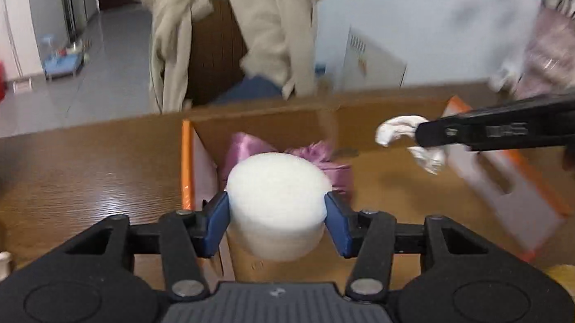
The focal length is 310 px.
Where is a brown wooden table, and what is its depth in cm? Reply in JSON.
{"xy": [75, 162], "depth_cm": 31.0}
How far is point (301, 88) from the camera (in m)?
0.947
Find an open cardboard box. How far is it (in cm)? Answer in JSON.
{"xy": [387, 178], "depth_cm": 32.6}
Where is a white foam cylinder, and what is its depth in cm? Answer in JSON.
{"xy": [276, 203], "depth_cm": 13.0}
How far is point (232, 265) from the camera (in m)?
0.226
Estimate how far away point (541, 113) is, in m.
0.158
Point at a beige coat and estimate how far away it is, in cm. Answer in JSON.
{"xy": [255, 14], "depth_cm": 85.1}
